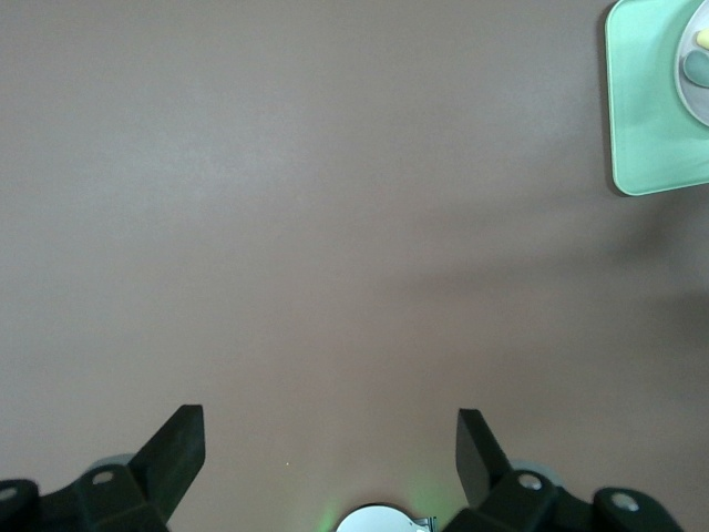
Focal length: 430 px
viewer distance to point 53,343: 26.1 inches.
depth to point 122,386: 26.7 inches.
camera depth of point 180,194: 24.4 inches.
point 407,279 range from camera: 25.6 inches.
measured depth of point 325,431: 27.5 inches.
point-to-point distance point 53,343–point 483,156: 28.0 inches.
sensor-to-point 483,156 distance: 24.2 inches.
